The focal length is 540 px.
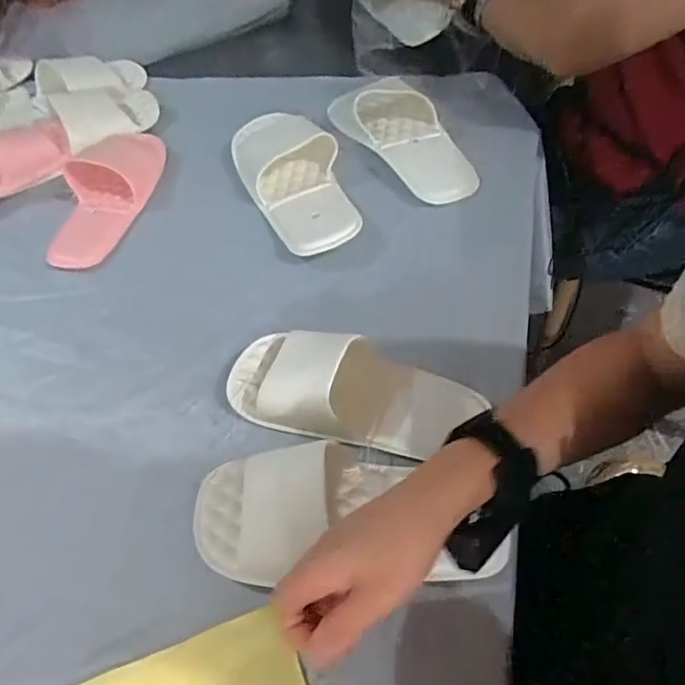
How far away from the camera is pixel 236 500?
17.41 inches

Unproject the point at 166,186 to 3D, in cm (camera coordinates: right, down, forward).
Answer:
(-25.9, -23.0, 79.4)

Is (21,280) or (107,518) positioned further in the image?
(21,280)

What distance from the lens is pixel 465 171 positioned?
0.659 metres

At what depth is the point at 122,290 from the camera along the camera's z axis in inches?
23.75

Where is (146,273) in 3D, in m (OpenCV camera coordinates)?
(-0.223, -0.078, 0.618)

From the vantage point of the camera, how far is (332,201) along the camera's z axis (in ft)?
2.062

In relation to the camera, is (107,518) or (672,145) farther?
(672,145)

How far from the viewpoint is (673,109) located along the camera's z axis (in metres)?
0.627

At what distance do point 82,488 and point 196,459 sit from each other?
10.8cm

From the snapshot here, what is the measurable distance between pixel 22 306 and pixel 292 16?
63.3 centimetres

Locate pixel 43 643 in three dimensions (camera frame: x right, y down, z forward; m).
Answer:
(-0.232, 0.233, 0.427)

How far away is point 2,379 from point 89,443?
13.2 centimetres

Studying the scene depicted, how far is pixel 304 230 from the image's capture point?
23.34 inches

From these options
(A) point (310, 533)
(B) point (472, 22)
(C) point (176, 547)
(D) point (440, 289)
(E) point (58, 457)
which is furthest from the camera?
(B) point (472, 22)

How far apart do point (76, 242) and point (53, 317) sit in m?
0.106

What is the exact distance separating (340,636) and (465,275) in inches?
17.09

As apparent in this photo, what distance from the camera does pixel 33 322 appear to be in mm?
592

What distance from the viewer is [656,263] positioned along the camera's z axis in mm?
797

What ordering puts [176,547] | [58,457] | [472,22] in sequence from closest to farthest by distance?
[176,547] → [58,457] → [472,22]

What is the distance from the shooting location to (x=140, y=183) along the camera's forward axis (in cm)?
69.8

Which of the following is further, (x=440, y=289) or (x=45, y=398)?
(x=440, y=289)

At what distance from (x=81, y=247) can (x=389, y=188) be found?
373 millimetres
